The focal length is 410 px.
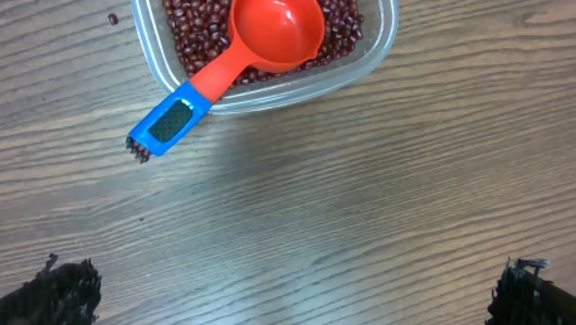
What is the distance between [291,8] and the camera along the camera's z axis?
27.2cm

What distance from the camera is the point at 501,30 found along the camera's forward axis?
33.6 cm

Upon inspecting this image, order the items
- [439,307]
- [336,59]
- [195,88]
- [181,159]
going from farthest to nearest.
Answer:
[439,307]
[181,159]
[336,59]
[195,88]

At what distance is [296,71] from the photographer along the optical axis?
281mm

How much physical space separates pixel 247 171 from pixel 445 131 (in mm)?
175

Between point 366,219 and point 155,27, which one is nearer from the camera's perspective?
point 155,27

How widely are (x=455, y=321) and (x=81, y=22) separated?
41.5 centimetres

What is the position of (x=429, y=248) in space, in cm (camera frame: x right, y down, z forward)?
(12.9, 7.8, 37.2)

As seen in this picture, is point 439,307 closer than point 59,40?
No

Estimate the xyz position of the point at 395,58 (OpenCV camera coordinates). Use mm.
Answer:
(89, -86, 332)

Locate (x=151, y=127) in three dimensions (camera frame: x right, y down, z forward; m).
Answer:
(-0.078, -0.020, 0.235)

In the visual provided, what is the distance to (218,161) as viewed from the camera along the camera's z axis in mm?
336

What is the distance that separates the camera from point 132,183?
1.090ft

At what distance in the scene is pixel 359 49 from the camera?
0.277m

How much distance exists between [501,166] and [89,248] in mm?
360

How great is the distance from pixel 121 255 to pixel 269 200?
0.425 ft

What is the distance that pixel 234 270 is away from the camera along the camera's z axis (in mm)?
357

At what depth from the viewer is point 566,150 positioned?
36.6cm

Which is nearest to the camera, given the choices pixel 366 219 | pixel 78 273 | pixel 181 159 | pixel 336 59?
pixel 78 273

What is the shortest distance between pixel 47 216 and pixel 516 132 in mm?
402

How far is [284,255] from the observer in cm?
35.9

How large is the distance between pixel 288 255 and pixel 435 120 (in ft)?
0.565

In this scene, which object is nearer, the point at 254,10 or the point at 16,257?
the point at 254,10
